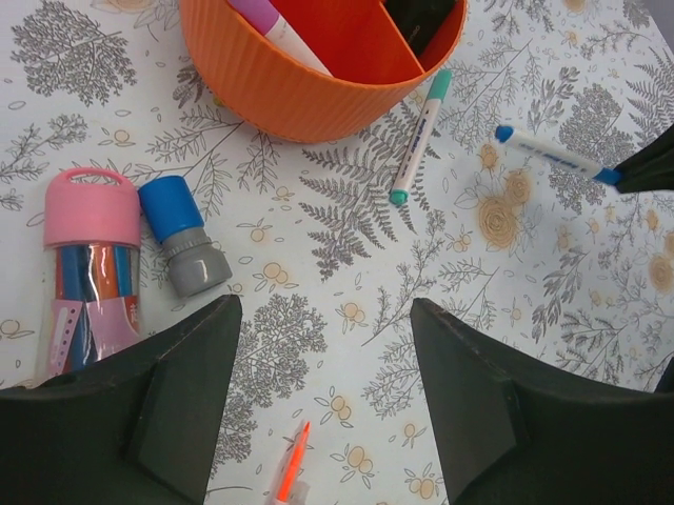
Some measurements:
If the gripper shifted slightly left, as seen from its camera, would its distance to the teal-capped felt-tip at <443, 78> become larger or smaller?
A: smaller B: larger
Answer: B
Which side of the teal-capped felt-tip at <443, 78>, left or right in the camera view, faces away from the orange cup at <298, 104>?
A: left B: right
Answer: B
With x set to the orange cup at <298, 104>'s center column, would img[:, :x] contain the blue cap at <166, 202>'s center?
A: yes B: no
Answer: A
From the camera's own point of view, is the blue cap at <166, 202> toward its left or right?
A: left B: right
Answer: A
